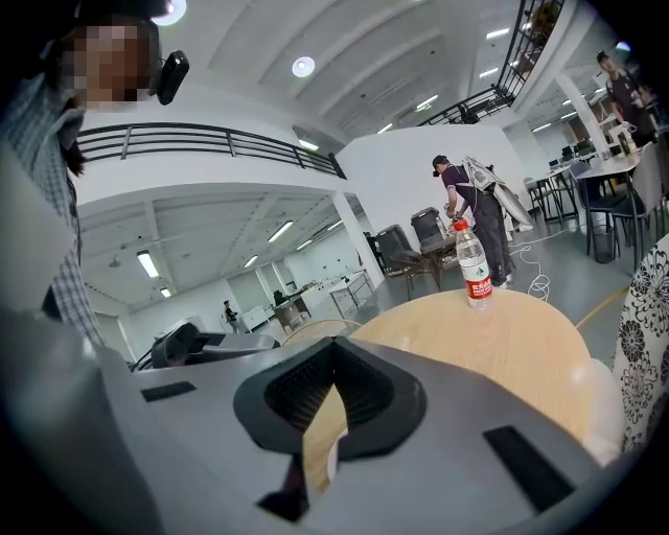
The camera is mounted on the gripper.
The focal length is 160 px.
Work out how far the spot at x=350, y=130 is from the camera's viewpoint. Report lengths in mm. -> 4643 mm
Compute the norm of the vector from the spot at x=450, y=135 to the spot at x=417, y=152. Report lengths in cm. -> 74.9 cm
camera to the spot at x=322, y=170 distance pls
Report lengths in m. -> 3.356 m
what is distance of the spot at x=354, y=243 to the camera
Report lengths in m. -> 3.262 m
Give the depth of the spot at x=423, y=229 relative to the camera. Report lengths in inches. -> 102.3 in
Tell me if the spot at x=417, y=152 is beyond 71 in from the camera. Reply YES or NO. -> YES
